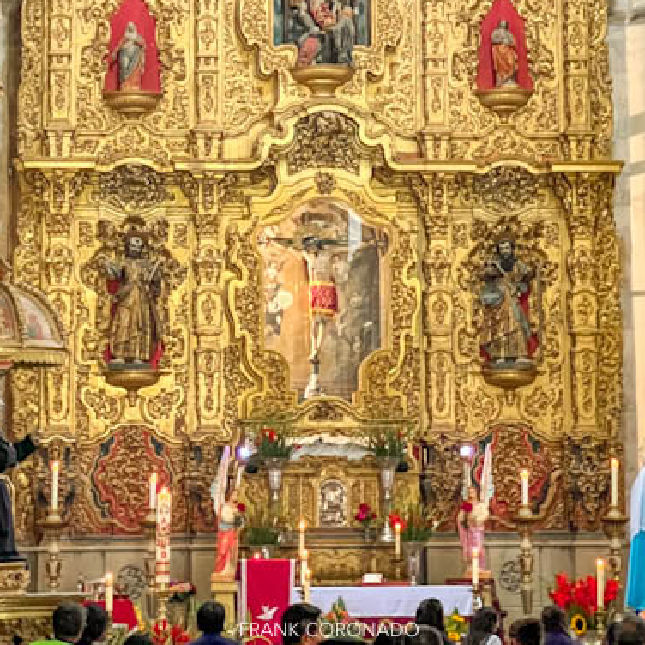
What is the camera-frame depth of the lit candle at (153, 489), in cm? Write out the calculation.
Opposite edges: (154, 471), (150, 512)
Actual span across the line of sight ≈ 37.1 cm
Span in the image = √((154 − 150)² + (512 − 471)²) = 41 px
Focal length ≈ 2120 px
Depth = focal length × actual span / span in the image = 2120 × 37.1 / 41 = 1918.3 cm
